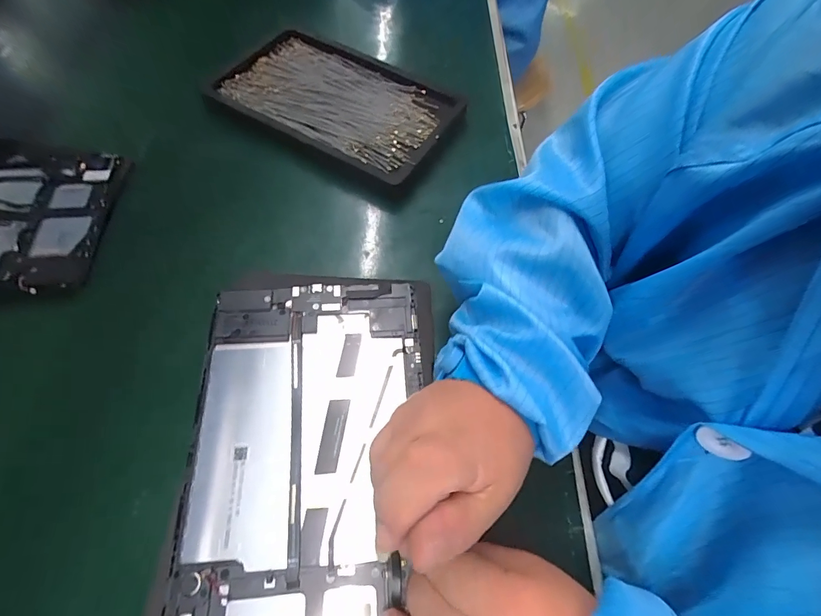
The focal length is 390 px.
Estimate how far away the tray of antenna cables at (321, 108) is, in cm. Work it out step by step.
Endpoints: (249, 55), (434, 147)
True size ≈ 22.3 cm
Size in the image = √((434 − 249)² + (147 − 55)²) = 207 px
Distance from the camera = focal length × true size / size in the image = 390 × 22.3 / 207 = 42.0 cm
